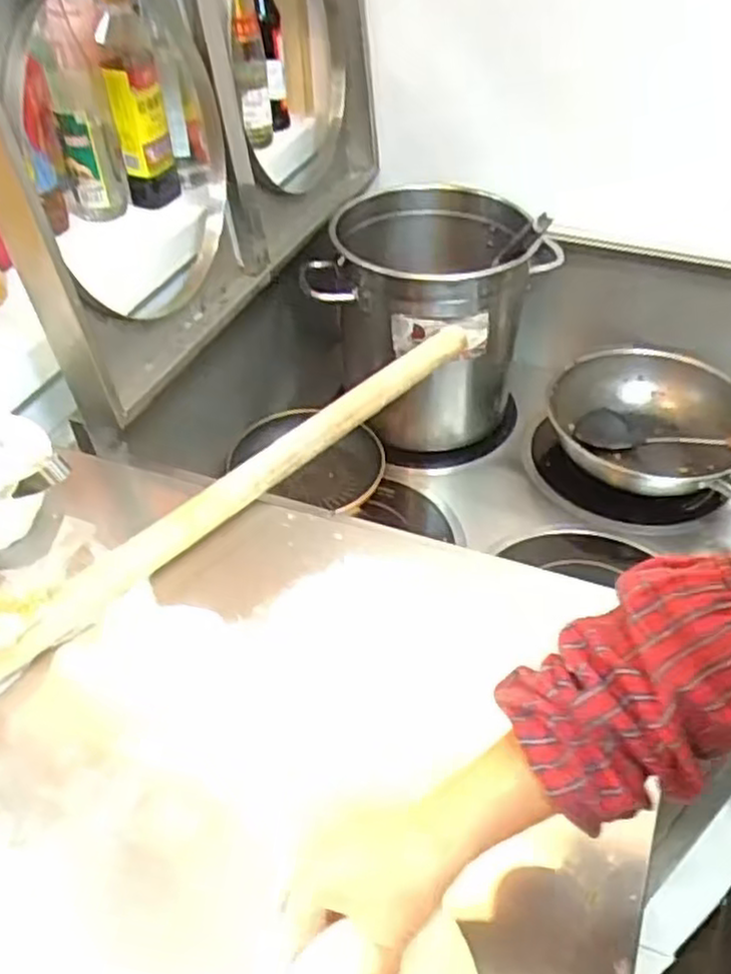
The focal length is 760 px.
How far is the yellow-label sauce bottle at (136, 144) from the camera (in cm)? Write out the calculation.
Edge pixels: (121, 63), (154, 209)
Physical size: about 19.1 cm
Size in the image = sqrt((154 - 121)^2 + (209 - 63)^2) = 150 px
Distance = focal length * physical size / size in the image = 760 * 19.1 / 150 = 96.8 cm
